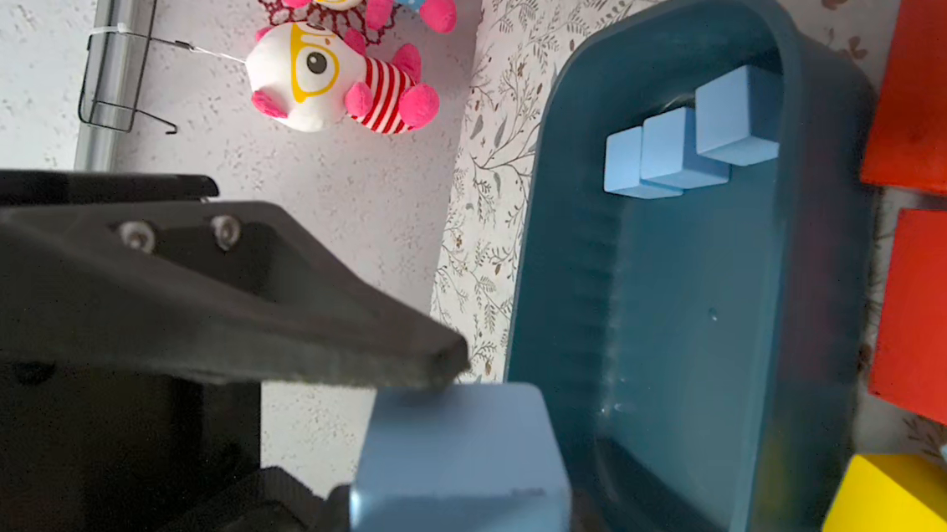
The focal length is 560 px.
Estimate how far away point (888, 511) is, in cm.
16.7
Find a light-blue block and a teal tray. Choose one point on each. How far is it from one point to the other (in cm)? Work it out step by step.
Light-blue block: at (462, 489), depth ≈ 7.4 cm
Teal tray: at (685, 329), depth ≈ 28.7 cm
Difference in the image plane ≈ 11.8 cm
Depth difference = 28.7 - 7.4 = 21.3 cm
Straight-line distance = sqrt(difference in the image plane^2 + depth difference^2) = sqrt(11.8^2 + 21.3^2) = 24.4 cm
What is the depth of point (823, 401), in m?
0.19
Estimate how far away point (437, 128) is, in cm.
70.6
